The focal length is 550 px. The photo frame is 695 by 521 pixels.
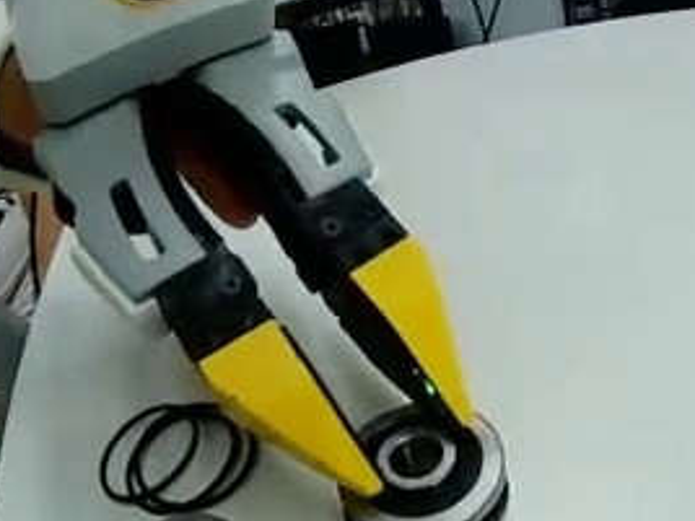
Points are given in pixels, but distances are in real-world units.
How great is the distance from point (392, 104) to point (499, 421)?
1.175ft

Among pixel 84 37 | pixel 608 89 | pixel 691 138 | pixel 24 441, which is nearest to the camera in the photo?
pixel 84 37

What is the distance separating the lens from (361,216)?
0.459 feet

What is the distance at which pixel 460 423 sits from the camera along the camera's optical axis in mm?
125

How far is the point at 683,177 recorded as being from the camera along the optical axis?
24.0 centimetres

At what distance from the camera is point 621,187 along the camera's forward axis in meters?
0.247

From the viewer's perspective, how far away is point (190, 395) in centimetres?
19.9

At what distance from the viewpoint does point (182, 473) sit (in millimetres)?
165

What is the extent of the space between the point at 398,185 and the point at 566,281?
135 millimetres

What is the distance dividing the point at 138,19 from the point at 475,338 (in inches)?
5.71

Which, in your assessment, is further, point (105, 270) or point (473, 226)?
point (473, 226)

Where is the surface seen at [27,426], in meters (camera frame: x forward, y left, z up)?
(0.207, 0.145, -0.070)

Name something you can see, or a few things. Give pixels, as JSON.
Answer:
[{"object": "rubber ring", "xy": [172, 506]}]

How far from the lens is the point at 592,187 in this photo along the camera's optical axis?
0.253 meters

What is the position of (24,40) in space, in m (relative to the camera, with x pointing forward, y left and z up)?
(0.113, 0.083, 0.056)

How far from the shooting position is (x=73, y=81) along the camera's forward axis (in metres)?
0.126

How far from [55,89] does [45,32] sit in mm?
17

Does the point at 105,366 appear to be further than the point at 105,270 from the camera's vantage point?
Yes
